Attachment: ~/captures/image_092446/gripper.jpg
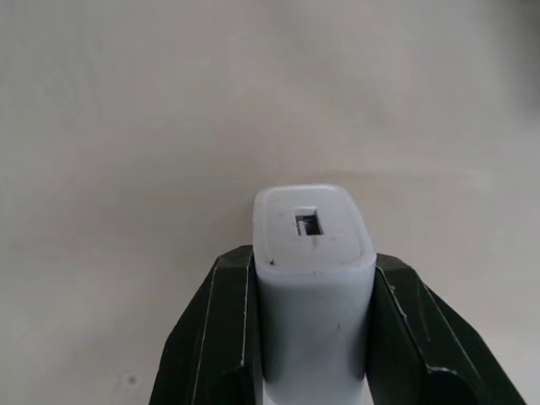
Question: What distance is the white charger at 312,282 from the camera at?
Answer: About 72 mm

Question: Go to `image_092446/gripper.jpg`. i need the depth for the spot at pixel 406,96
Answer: About 113 mm

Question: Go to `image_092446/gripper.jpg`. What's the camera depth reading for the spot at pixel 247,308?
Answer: About 69 mm

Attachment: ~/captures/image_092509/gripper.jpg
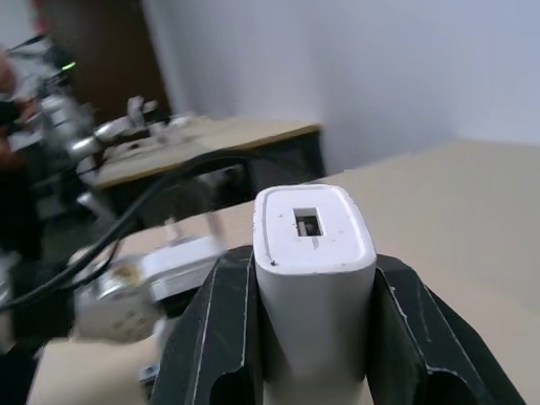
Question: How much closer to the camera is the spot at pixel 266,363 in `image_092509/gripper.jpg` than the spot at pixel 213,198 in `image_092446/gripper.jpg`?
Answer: 39 mm

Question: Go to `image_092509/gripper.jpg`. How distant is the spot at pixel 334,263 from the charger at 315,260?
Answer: About 3 mm

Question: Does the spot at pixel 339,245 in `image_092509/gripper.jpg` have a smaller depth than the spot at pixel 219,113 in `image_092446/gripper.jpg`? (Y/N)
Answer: Y

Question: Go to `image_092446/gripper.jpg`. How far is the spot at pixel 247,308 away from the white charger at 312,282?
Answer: About 12 mm

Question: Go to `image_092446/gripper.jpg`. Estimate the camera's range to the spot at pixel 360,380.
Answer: About 81 mm

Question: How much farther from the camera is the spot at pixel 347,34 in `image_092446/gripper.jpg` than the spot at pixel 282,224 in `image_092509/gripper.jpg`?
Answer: 22 mm

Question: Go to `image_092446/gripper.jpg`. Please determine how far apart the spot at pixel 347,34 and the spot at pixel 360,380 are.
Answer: About 80 mm

